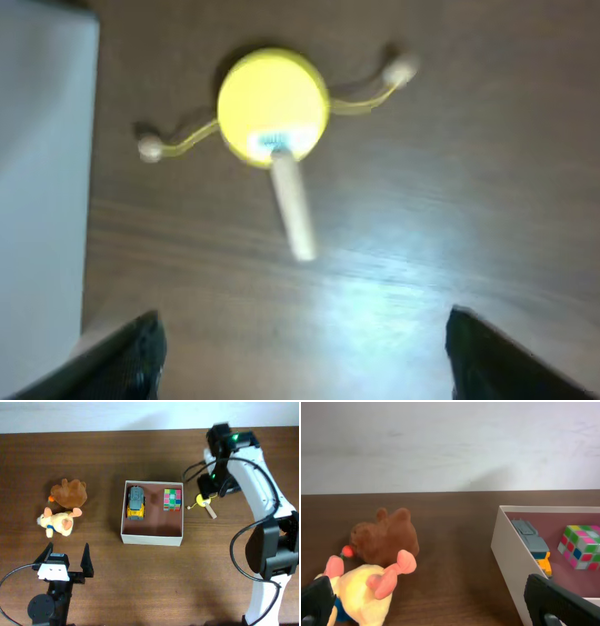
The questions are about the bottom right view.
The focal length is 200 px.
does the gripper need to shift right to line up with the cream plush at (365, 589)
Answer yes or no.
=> No
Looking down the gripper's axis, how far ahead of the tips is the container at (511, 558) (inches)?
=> ~6.6 in
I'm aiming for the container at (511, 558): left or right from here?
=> Right
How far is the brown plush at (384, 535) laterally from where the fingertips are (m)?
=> Left 0.075 m
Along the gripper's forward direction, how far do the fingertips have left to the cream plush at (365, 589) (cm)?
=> ~10.0 cm
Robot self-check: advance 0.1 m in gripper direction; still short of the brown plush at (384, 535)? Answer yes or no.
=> Yes
